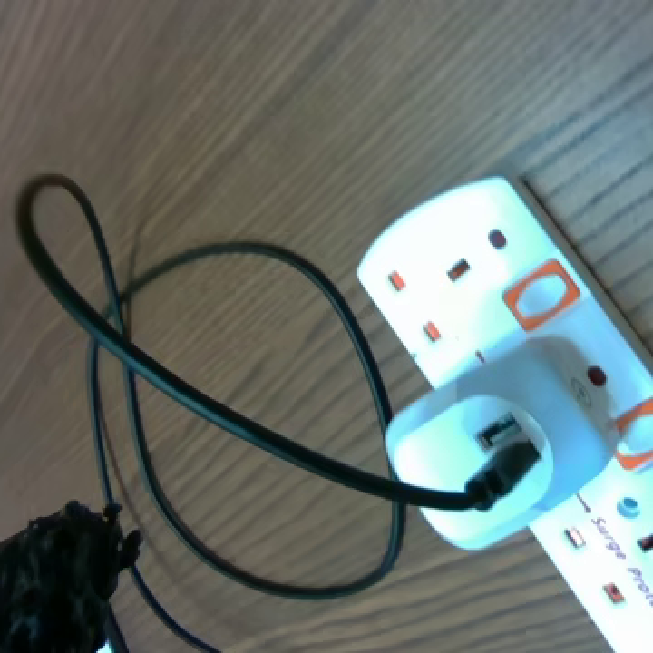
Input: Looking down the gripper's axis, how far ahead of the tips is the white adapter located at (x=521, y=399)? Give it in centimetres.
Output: 7.0 cm
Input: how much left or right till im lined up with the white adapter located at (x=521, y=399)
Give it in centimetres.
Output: right by 3.2 cm
